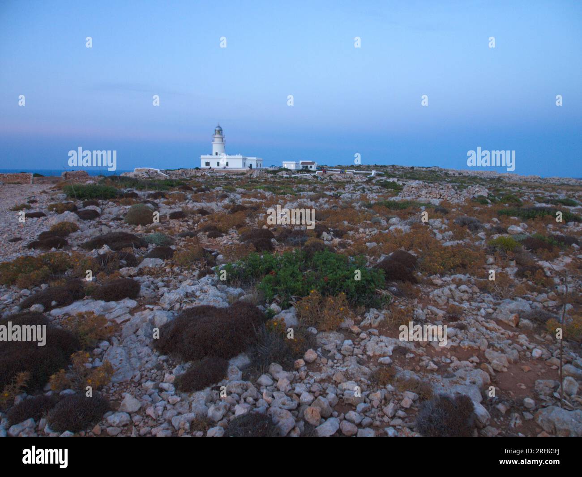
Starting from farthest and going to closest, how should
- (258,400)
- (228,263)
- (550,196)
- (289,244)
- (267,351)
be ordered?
1. (550,196)
2. (289,244)
3. (228,263)
4. (267,351)
5. (258,400)

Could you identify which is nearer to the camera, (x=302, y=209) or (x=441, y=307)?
(x=441, y=307)

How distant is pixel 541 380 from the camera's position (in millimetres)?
4344

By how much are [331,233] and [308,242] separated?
2699 mm

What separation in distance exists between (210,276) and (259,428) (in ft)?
14.8

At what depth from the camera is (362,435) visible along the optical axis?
137 inches

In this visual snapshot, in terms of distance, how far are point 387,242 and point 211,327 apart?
6697mm

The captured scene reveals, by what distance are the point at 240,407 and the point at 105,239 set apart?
8518 mm

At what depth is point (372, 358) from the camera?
4.79 metres

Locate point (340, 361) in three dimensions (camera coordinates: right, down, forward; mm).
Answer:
(702, 1726, 4703)

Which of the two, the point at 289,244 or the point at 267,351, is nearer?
the point at 267,351

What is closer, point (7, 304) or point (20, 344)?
point (20, 344)

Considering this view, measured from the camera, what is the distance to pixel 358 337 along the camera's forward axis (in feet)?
17.3

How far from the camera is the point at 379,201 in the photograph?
782 inches

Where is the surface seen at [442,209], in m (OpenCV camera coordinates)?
(7.73, -1.49, 17.09)

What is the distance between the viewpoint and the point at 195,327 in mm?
4953

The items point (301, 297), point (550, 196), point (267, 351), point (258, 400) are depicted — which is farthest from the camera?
point (550, 196)

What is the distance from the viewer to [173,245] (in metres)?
10.3

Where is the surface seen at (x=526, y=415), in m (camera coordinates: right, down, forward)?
(2.65, 1.99, 3.77)

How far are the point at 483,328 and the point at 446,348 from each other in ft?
3.25

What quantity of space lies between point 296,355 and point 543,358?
11.8 feet

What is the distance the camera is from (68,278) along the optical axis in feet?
24.2

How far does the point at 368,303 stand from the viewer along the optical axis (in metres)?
6.11
